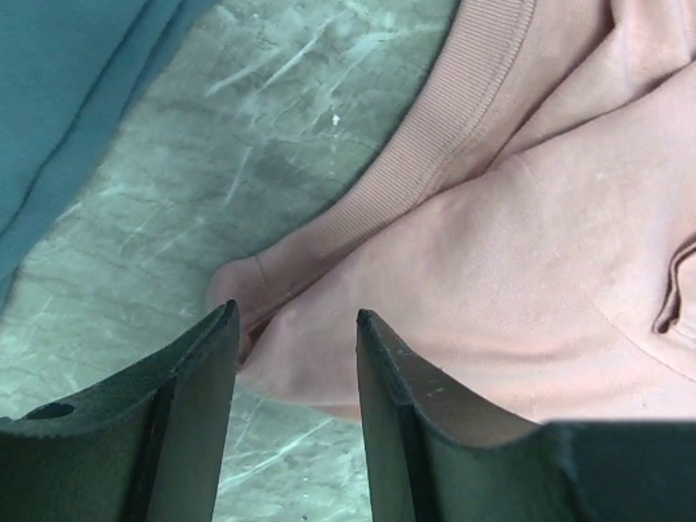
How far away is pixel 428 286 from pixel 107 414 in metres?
0.119

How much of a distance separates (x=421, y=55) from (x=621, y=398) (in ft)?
0.591

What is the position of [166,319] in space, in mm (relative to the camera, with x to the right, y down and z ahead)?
(-61, 20, 173)

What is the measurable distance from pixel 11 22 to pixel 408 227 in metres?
0.119

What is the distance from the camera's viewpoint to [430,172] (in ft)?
0.566

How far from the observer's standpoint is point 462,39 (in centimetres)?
15.8

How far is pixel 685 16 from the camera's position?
0.570 ft

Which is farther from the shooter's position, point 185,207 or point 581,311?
point 581,311

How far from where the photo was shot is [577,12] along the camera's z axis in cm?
16.1

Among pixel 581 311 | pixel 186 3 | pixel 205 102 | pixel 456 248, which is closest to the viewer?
pixel 186 3

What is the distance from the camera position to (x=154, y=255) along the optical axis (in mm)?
162

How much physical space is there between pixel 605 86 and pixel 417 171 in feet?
0.212

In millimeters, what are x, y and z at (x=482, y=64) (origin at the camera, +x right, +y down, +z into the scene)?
(41, -60, 161)

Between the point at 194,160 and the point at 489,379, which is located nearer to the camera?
the point at 194,160

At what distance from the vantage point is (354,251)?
170 mm

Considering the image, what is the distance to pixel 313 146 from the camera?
0.162 metres

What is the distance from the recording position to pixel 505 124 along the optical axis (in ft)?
0.569

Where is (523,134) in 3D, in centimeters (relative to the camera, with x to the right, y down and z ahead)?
(5.7, -4.1, 17.3)

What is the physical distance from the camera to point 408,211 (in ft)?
0.576

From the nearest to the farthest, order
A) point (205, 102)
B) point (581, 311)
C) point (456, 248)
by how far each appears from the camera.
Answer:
point (205, 102) < point (456, 248) < point (581, 311)

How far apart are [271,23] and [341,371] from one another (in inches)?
4.37

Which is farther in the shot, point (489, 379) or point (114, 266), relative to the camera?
point (489, 379)

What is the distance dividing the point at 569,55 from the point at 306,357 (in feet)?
0.416
